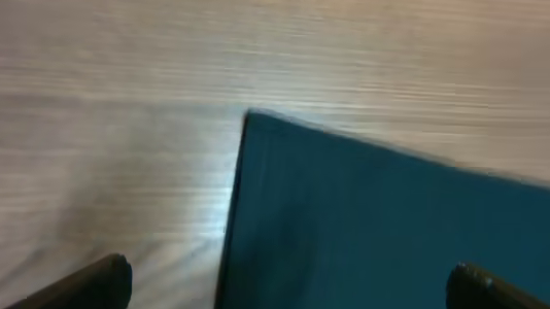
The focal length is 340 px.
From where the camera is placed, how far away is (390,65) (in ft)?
0.898

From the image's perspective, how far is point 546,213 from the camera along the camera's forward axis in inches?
11.27

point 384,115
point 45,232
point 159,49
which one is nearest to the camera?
point 45,232

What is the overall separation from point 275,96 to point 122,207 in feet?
0.414

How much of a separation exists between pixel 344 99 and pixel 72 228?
0.662 feet

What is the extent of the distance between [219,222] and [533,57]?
335 millimetres

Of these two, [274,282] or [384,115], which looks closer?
[274,282]

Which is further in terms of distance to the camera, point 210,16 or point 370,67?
point 370,67

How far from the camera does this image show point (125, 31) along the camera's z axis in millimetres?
229

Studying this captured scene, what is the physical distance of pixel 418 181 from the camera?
0.262 meters

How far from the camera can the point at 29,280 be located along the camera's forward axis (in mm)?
193

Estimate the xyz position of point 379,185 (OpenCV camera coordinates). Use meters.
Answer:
(0.080, 0.024, 0.253)

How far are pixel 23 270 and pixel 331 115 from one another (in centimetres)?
21.6

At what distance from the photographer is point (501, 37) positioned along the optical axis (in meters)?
0.308

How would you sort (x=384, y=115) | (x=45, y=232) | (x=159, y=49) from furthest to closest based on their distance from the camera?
(x=384, y=115), (x=159, y=49), (x=45, y=232)

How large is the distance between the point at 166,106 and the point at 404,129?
0.182 metres

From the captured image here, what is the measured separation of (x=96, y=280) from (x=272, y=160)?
164mm

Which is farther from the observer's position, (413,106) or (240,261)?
(413,106)

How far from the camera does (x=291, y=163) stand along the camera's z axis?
0.240m

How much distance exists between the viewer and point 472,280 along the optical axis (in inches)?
3.18

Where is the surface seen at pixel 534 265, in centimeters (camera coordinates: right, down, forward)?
(22.3, 9.5, 27.4)

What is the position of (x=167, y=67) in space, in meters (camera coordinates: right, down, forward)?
(-0.073, -0.059, 0.232)

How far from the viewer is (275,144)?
0.786ft
